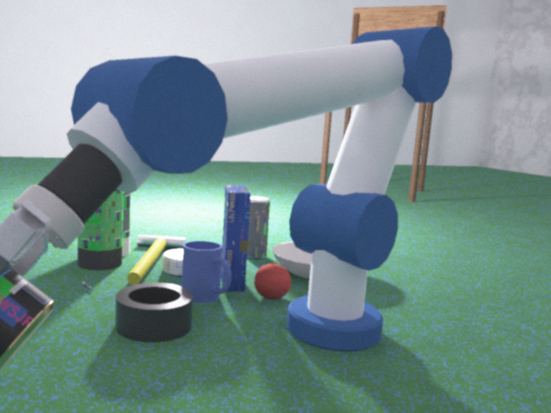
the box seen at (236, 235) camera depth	35.9 inches.
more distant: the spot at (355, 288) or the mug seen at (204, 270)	The mug seen at (204, 270).
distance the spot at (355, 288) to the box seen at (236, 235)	10.1 inches.
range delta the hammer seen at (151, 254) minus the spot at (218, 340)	12.5 inches.
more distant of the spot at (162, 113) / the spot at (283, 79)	The spot at (283, 79).
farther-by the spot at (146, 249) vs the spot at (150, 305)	18.2 inches.
